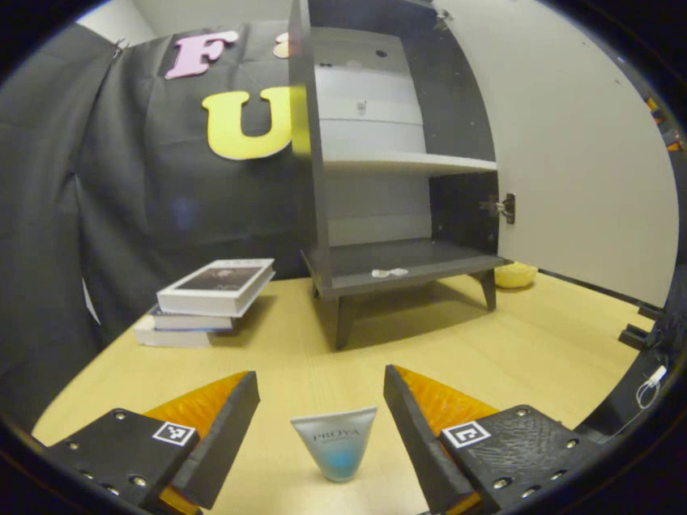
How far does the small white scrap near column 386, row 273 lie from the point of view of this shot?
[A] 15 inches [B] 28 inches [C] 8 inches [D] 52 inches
[A] 15 inches
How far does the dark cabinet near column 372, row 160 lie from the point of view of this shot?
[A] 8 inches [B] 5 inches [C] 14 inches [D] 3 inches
[C] 14 inches
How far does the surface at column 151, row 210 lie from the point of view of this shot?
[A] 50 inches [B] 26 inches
[B] 26 inches
